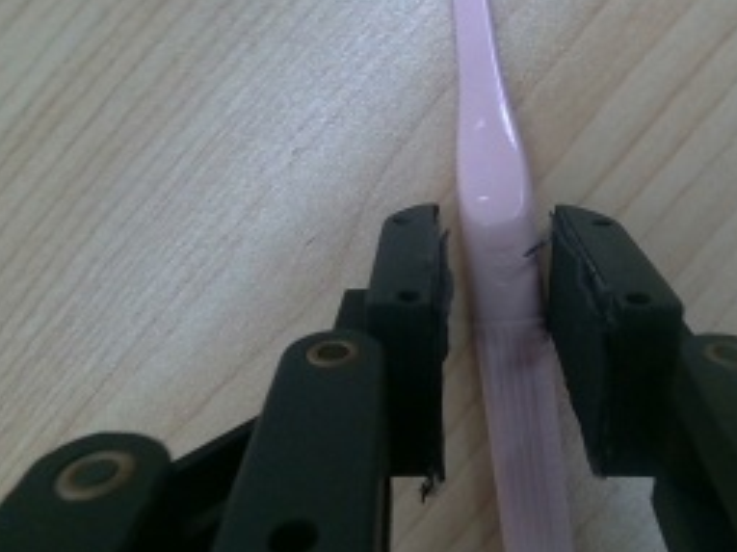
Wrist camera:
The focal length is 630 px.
If I'm looking through this camera, how far away is the point at [180, 36]? [centimetres]
Answer:
Approx. 11.3 centimeters.
How far into the scene is the point at [354, 140], counting from the camera? [centimetres]
Answer:
Approx. 11.1 centimeters.
What depth would a depth sensor at the camera report for the point at [423, 203]? [centimetres]
Answer:
Approx. 11.1 centimeters.
What distance separates the pink toothbrush at pixel [489, 169] from the camera? [centimetres]
Answer:
Approx. 10.6 centimeters.
Checking: how far is the point at [628, 290] from my camera right now? [centimetres]
Answer:
Approx. 7.2 centimeters.
Range to the point at [238, 70]? [centimetres]
Answer:
Approx. 11.2 centimeters.
Looking at this photo, what's the depth of the point at [547, 486]? [centimetres]
Answer:
Approx. 9.9 centimeters.
Kindly provide the distance between the point at [238, 70] and the pink toothbrush at pixel [489, 169]. [centimetres]
Answer:
Approx. 4.7 centimeters.
